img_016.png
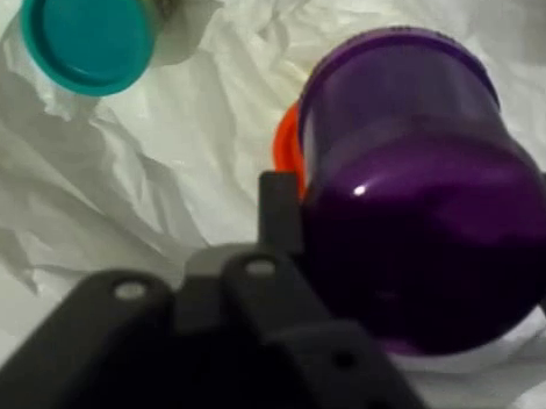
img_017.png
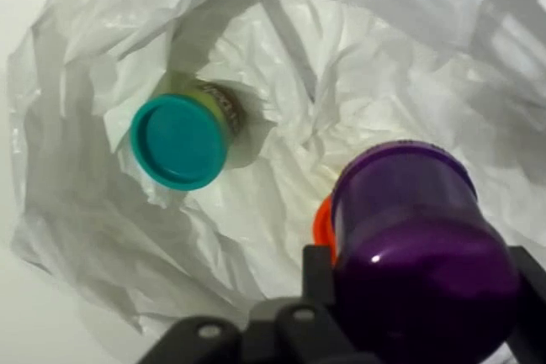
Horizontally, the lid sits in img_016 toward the left.
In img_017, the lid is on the left.
